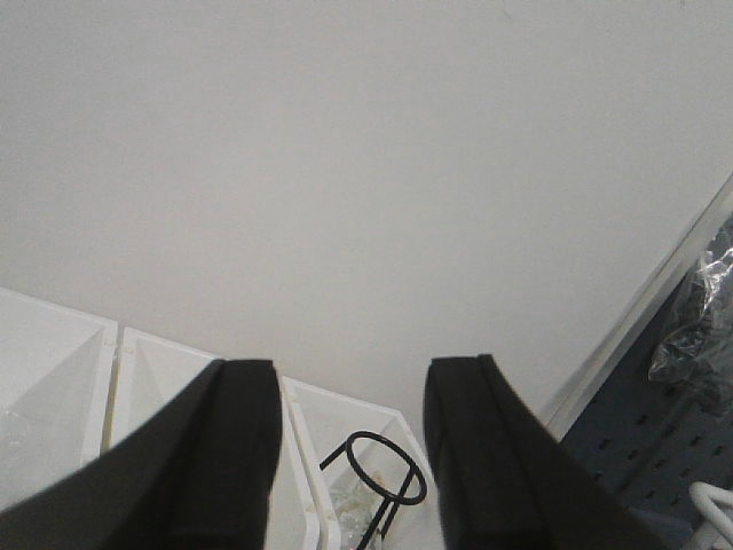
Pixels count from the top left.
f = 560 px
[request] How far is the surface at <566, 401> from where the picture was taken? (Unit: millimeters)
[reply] 801
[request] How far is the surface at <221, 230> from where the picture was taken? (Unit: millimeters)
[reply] 556
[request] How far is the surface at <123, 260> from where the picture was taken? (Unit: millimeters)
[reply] 538
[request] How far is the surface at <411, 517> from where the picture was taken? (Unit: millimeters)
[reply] 539
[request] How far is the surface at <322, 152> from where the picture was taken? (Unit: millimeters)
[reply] 553
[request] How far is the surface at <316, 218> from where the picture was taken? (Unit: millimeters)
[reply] 580
